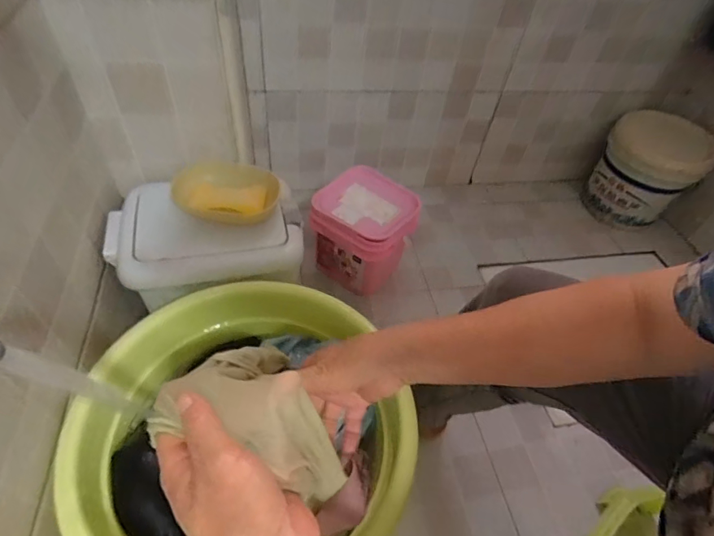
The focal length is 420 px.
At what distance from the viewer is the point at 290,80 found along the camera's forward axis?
0.940m

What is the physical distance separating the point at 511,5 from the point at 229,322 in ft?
3.039

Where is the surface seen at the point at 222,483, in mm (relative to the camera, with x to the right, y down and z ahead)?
(-69, 111, 215)

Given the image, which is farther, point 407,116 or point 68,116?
point 407,116

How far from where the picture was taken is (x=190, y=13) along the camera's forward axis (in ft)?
1.656

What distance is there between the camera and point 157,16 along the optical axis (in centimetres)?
50.6

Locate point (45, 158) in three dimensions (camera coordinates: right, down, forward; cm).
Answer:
(-34.4, -12.1, 46.2)

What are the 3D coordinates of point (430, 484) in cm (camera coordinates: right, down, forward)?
(12.2, 35.7, 69.2)

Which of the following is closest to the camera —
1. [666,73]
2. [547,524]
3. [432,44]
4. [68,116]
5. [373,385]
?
[373,385]

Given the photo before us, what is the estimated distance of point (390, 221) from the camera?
2.837 feet

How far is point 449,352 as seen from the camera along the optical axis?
1.193ft

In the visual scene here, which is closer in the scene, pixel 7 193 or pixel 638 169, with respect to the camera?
pixel 7 193

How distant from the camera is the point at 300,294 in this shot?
0.559 meters

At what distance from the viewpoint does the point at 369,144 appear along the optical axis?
1121mm

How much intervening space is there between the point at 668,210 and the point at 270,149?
3.472 feet

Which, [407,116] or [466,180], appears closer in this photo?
[407,116]

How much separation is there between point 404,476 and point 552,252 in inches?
34.05

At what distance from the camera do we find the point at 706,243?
110.9 cm

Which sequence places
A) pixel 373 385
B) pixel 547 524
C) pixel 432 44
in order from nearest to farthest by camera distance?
1. pixel 373 385
2. pixel 547 524
3. pixel 432 44

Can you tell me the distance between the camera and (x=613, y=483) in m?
0.737

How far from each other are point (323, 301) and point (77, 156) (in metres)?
0.373

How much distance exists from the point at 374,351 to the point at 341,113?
2.661ft

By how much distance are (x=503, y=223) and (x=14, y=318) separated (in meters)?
1.093
